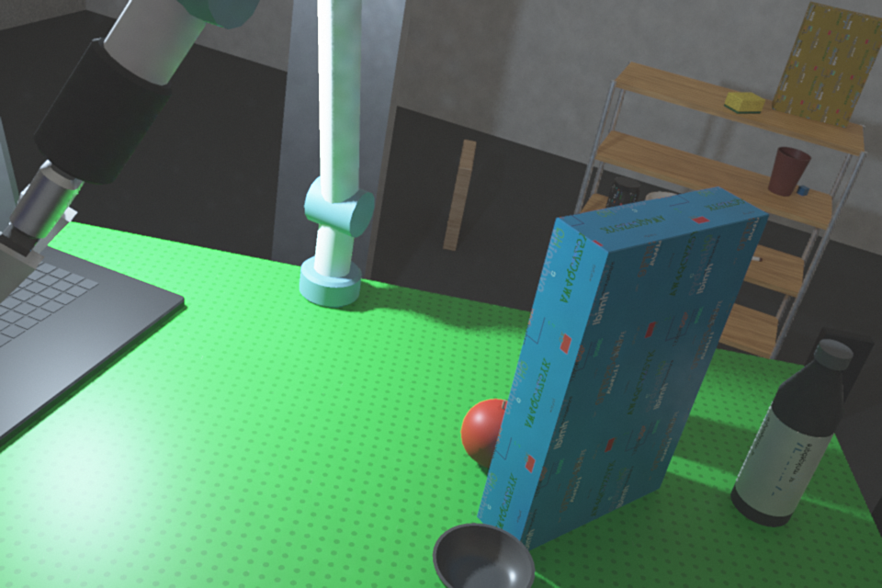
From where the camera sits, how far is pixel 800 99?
2.391 metres

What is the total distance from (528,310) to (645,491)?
2110 millimetres

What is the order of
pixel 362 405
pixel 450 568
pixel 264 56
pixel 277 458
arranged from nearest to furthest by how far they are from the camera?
1. pixel 450 568
2. pixel 277 458
3. pixel 362 405
4. pixel 264 56

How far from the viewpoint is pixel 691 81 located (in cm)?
252.6

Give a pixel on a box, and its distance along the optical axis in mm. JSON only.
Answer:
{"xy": [615, 356], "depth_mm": 714}

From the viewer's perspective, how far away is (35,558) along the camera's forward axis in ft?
2.315

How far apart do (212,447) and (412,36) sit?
367.1 centimetres

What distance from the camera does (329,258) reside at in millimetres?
1060

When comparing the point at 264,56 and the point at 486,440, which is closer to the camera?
the point at 486,440

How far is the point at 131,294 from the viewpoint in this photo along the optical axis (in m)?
1.012

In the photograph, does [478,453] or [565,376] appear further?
[478,453]

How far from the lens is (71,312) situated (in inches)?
37.94

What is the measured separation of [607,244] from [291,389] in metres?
0.425

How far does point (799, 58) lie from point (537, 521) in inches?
77.01

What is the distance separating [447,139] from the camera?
4172mm

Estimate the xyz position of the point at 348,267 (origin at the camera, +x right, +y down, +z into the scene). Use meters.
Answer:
(-0.111, -0.031, 1.082)

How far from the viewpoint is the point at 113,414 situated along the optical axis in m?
0.858

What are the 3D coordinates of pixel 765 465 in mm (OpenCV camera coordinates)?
(310, 163, 858)
